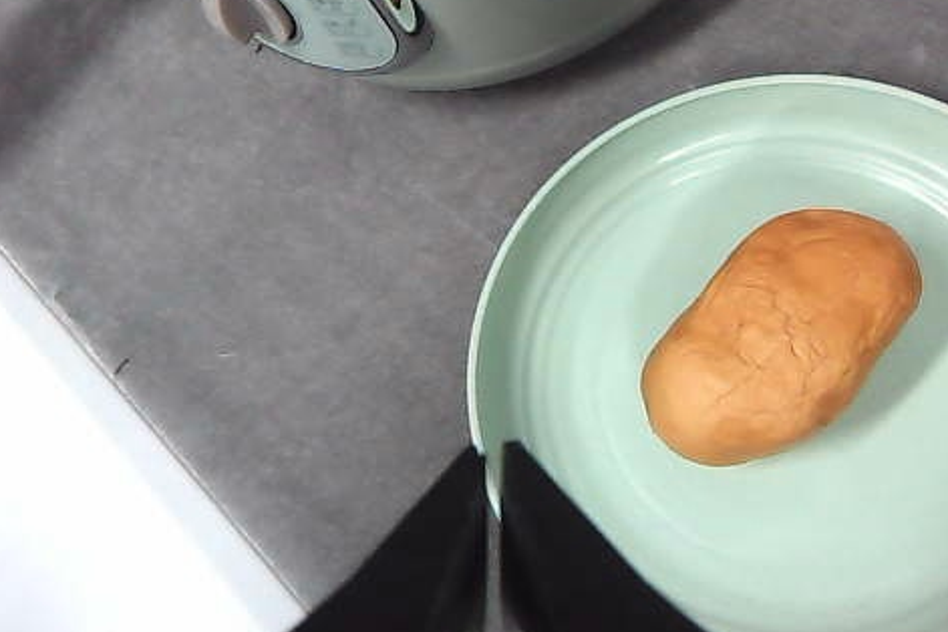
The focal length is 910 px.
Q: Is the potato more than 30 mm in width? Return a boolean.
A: True
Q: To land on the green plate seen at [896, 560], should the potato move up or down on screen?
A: Down.
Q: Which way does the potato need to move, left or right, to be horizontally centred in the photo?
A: Left.
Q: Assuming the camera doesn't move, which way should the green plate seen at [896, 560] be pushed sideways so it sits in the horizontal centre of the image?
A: Left.
